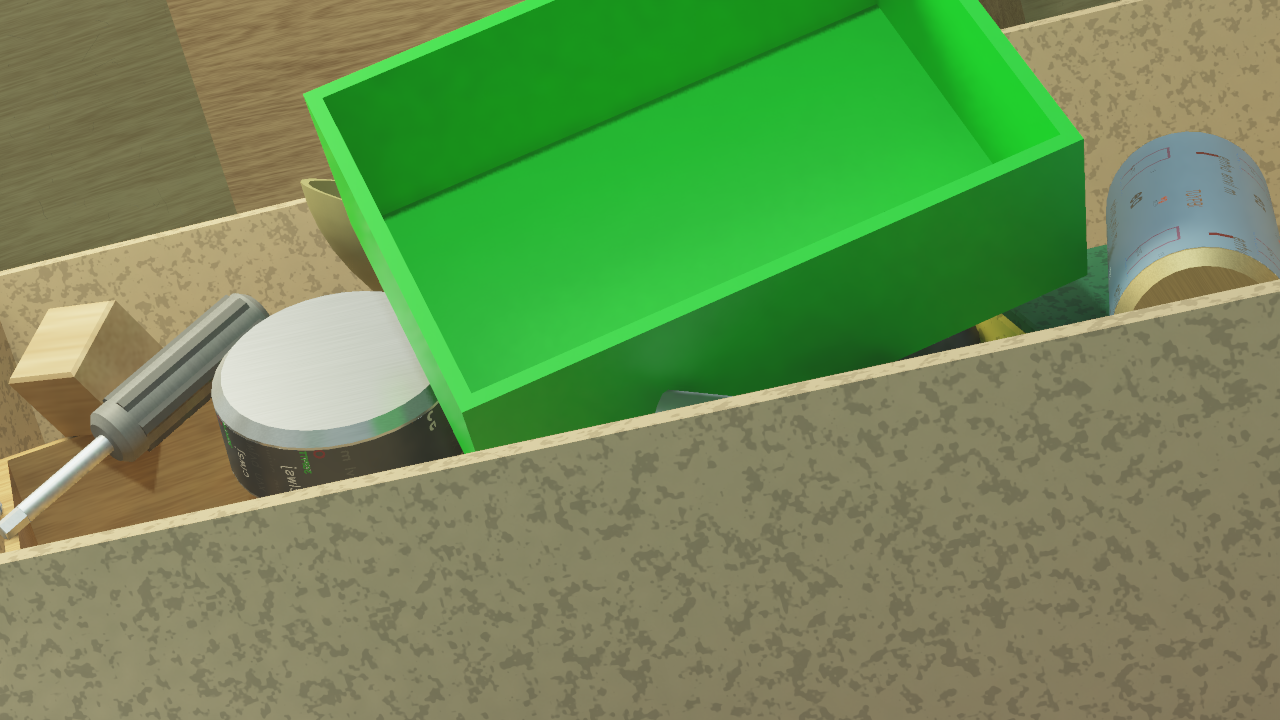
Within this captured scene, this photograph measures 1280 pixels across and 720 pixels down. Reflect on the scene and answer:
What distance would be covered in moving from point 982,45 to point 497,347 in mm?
178

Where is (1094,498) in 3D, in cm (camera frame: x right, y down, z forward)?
(11.8, 3.6, 69.1)

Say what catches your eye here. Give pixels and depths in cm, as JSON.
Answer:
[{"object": "screwdriver", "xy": [150, 401], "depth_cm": 95.7}, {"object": "cube", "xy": [80, 362], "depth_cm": 101.0}]

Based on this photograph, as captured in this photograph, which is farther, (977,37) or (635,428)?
(977,37)

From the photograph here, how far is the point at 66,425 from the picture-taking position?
3.416 feet

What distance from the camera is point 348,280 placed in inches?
44.32

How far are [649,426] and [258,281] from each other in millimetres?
462

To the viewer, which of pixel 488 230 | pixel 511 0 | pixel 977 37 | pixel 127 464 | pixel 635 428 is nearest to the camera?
pixel 635 428

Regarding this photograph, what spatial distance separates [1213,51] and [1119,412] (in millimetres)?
393

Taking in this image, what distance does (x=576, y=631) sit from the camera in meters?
0.73

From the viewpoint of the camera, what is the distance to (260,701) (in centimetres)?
75.0

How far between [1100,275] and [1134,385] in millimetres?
223

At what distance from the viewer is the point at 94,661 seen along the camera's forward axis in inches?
29.67

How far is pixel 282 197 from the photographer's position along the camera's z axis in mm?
2159

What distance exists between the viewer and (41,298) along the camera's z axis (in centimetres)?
115.1

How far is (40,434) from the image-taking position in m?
1.17

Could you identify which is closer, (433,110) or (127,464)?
(433,110)

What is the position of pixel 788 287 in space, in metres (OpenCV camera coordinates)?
(0.043, -0.021, 0.772)
